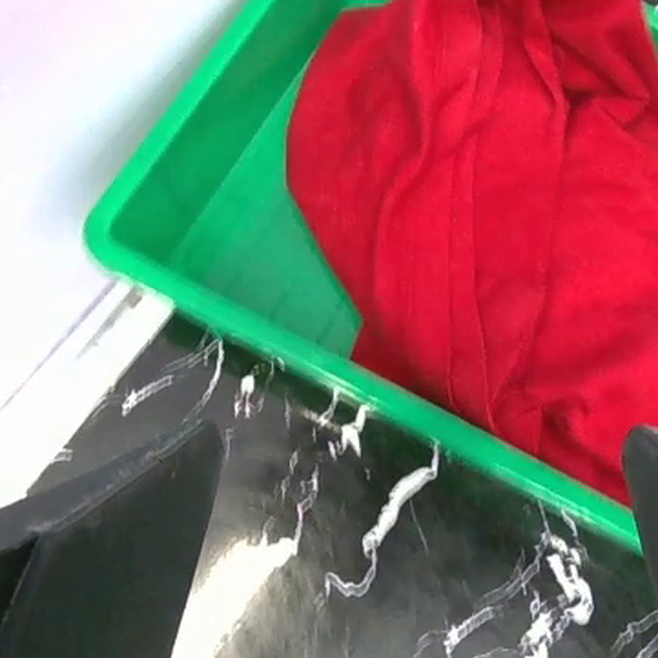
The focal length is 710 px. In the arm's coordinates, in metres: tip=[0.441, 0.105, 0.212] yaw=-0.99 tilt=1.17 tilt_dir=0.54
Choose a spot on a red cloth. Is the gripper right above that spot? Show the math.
Red cloth: pixel (491, 174)
Spot straight below the gripper: (384, 515)
Offset right in the image ≈ 0.048 m
Offset up in the image ≈ 0.166 m
Image right, in the arm's axes = (cos(yaw), sin(yaw)) = (cos(-0.99), sin(-0.99)) = (0.549, -0.836)
Image up, in the arm's axes = (-sin(yaw), cos(yaw)) = (0.836, 0.549)
Move = offset right × image right + offset up × image up = 0.048 × (0.549, -0.836) + 0.166 × (0.836, 0.549) = (0.165, 0.051) m
Goal = tip + move = (0.441, 0.105) + (0.165, 0.051) = (0.606, 0.156) m
Distance to move = √(0.165² + 0.051²) = 0.173 m
Lined up (within 0.02 m)? 0.173 ≥ 0.02, so no
